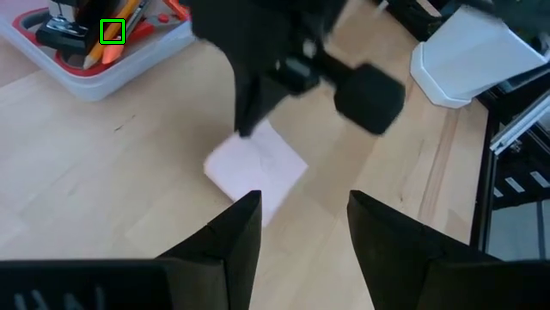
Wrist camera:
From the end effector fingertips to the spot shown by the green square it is 242 mm.
